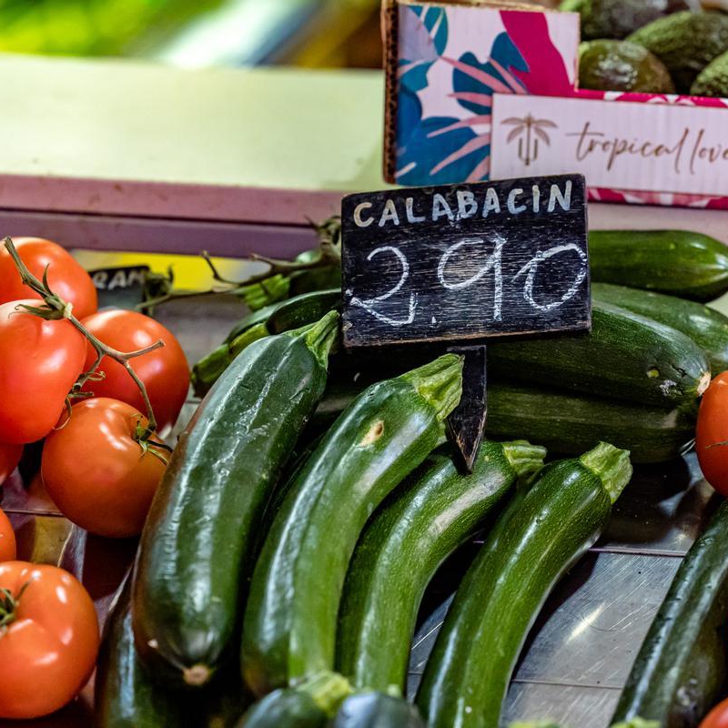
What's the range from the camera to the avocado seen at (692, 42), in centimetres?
113 centimetres
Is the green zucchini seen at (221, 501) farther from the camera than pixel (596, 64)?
no
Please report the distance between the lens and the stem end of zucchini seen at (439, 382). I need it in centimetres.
87 centimetres
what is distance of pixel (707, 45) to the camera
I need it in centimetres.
113 centimetres
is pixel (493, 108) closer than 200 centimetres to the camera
yes
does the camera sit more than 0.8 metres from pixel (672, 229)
yes
